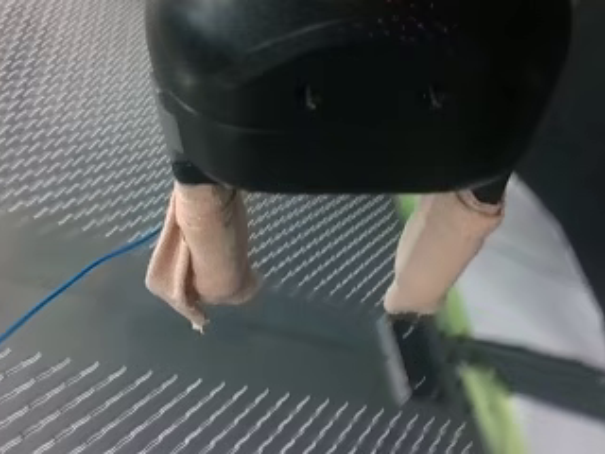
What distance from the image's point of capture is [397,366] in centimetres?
57.8

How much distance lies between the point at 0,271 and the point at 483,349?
513 mm

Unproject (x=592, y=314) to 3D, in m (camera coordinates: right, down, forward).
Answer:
(0.437, 0.133, 0.874)

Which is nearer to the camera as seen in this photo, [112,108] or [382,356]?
[382,356]

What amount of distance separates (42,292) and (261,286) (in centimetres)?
20.2

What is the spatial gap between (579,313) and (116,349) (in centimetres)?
69.7

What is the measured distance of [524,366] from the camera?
0.691 metres

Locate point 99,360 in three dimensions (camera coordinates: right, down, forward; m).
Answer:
(-0.151, 0.099, 0.421)

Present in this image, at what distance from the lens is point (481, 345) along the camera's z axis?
2.217 ft

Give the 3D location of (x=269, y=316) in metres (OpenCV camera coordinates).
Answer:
(-0.031, 0.085, 0.538)

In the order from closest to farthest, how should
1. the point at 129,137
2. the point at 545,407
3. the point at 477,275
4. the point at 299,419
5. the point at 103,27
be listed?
the point at 299,419 → the point at 129,137 → the point at 545,407 → the point at 103,27 → the point at 477,275

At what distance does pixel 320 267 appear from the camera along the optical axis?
2.054 ft

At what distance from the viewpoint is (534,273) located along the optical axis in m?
0.873

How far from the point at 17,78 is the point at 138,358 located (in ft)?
1.107

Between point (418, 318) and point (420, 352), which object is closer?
point (420, 352)

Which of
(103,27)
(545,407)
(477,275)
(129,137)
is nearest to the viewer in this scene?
(129,137)

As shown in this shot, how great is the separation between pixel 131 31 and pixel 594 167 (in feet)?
2.512

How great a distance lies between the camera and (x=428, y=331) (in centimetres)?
64.2

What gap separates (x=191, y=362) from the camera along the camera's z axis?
46.1cm

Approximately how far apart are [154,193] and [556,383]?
525 millimetres

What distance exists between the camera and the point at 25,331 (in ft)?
1.338

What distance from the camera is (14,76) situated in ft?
1.932
